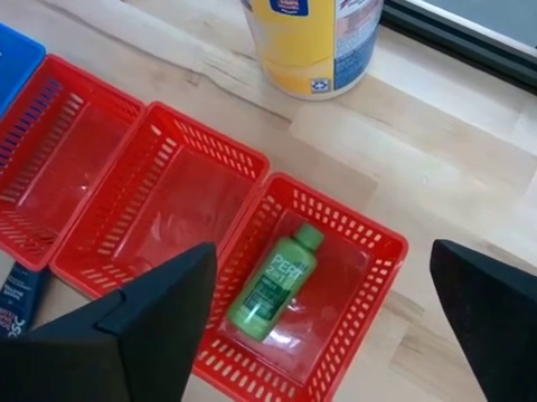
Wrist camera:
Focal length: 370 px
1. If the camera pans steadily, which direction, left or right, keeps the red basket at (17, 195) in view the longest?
left
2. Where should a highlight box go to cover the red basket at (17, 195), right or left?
left
